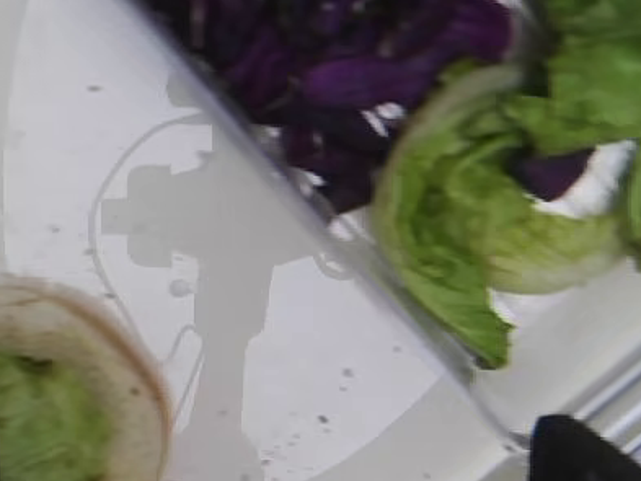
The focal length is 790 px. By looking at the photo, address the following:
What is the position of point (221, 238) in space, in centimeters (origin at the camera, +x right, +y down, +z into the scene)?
(-3.1, -0.1, 24.6)

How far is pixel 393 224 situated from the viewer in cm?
23.5

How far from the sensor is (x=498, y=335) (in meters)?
0.240

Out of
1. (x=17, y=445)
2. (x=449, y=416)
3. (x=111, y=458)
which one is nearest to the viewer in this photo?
(x=17, y=445)

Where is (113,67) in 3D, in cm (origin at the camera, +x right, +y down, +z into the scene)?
(-6.2, -5.1, 23.5)

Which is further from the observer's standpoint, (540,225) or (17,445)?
(540,225)

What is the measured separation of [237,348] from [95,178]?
6.9cm

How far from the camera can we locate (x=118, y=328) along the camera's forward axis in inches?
9.78

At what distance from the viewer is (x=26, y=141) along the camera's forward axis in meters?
0.236

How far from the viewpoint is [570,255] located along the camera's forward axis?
0.248 m

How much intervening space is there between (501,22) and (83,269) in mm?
144

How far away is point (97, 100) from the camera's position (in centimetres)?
23.6

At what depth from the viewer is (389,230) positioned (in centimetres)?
23.5

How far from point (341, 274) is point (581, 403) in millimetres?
89

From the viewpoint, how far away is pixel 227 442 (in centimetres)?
25.9

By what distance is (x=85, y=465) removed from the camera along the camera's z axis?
0.737 ft

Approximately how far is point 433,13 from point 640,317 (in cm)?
11.8

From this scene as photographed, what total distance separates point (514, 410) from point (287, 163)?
11.2 centimetres

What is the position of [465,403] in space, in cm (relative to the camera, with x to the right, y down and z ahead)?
(4.7, 5.3, 26.4)

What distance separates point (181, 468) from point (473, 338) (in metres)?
0.104

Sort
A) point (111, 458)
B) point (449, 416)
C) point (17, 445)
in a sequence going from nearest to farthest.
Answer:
point (17, 445), point (111, 458), point (449, 416)

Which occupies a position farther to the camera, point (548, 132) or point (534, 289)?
point (534, 289)

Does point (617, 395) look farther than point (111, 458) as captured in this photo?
Yes
